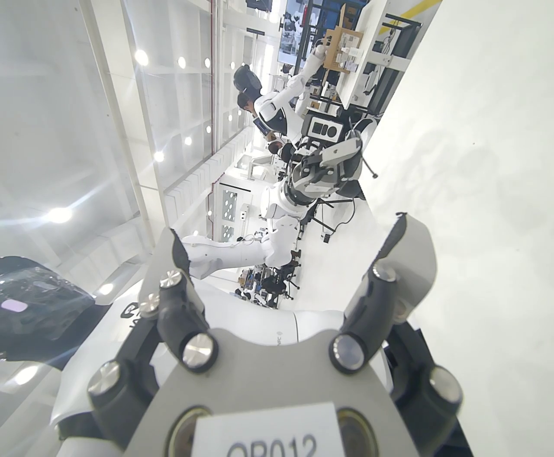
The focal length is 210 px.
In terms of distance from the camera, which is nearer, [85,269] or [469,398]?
[469,398]

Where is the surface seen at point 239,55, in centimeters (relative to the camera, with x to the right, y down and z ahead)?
(-106.7, -425.7, 507.9)

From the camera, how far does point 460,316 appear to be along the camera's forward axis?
0.673ft

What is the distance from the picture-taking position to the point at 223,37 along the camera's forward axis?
4.732 metres

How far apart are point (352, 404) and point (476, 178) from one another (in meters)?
0.295

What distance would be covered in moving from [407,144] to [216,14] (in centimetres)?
621.7

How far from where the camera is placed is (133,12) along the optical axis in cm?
297.4

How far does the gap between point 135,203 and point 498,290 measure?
17.709 ft

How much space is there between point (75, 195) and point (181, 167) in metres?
2.208

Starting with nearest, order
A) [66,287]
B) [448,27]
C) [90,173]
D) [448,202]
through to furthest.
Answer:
[448,202] < [448,27] < [66,287] < [90,173]

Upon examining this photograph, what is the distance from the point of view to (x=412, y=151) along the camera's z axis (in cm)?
36.1

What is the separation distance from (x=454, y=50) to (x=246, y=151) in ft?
20.633

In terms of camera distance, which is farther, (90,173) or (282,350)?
(90,173)

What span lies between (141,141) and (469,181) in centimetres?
460.1

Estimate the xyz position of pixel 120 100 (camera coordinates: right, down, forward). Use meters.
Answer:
(-2.672, -1.954, 3.208)

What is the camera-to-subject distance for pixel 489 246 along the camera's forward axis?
19.7cm

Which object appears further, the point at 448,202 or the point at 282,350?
the point at 448,202

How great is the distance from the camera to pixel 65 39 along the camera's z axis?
2.345 m

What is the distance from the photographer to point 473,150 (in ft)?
0.797

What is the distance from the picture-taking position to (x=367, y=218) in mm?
2000

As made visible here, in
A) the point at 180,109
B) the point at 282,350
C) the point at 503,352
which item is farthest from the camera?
the point at 180,109

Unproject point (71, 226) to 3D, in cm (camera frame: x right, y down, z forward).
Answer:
(-362.0, 15.6, 330.7)

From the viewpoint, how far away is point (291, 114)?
160.2cm
